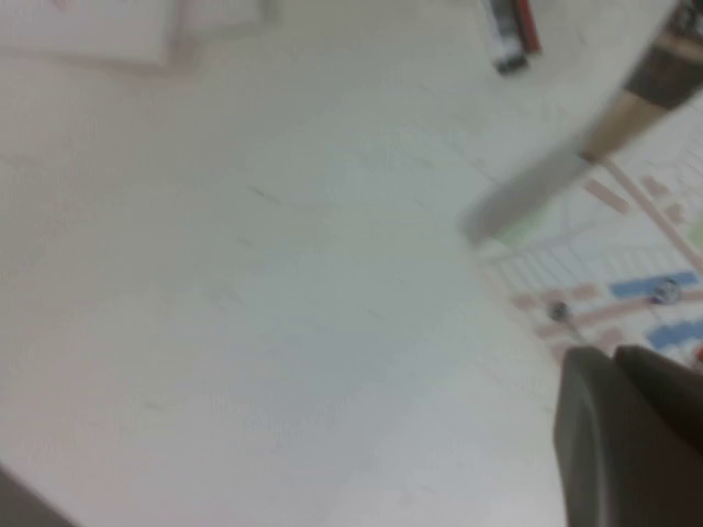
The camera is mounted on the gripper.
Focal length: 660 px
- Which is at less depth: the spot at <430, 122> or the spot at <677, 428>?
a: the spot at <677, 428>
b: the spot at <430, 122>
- a: the spot at <677, 428>
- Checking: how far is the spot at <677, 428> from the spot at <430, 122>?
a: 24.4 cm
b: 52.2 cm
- a: 24.4 cm
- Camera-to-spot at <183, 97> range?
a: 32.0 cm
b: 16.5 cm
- a: 32.0 cm
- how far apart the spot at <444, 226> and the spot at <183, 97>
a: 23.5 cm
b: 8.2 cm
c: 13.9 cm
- c: 13.9 cm
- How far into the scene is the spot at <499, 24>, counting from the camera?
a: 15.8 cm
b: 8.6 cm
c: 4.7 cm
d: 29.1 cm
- d: 29.1 cm
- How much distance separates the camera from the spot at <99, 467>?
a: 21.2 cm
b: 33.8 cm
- b: 33.8 cm
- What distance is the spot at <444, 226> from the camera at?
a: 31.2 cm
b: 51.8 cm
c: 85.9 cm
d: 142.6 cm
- a: 31.2 cm
